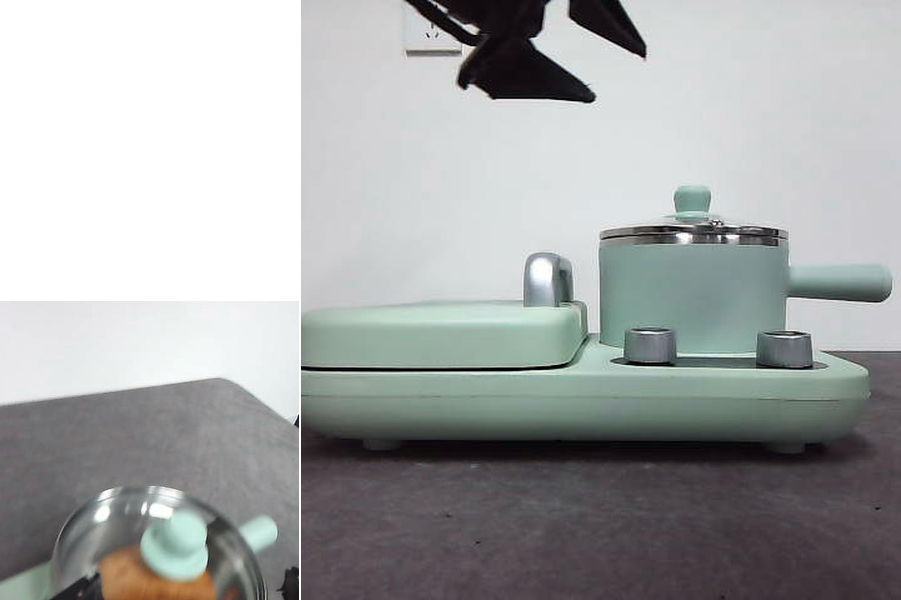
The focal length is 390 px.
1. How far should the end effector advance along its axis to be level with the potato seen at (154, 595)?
122 millimetres
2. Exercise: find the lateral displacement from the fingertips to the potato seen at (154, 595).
28 millimetres to the left
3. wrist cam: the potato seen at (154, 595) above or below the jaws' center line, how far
93 millimetres down
